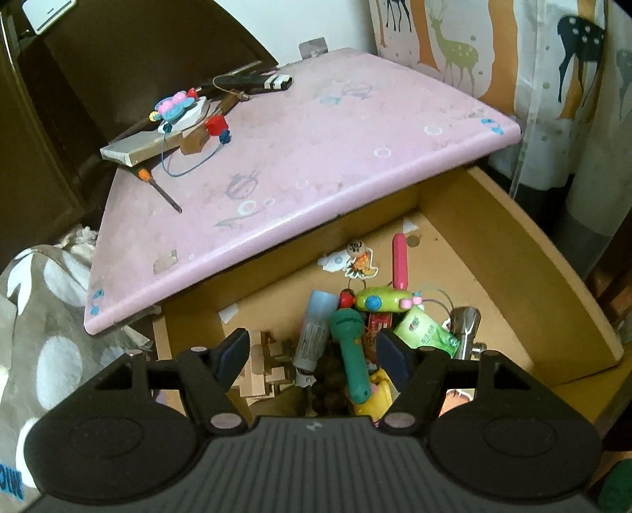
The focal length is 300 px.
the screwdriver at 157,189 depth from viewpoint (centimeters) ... 29
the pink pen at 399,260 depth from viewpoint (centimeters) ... 38
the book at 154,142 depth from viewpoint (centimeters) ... 32
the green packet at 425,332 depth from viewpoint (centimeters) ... 29
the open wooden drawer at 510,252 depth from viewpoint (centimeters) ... 26
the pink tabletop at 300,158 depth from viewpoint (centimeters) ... 26
